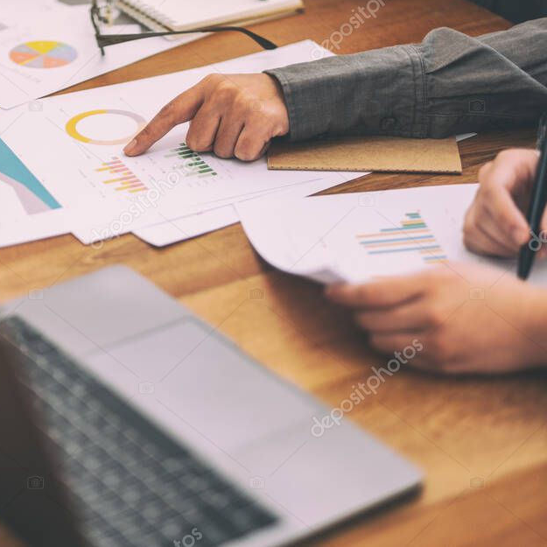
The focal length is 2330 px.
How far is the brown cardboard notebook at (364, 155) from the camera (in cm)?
228.9
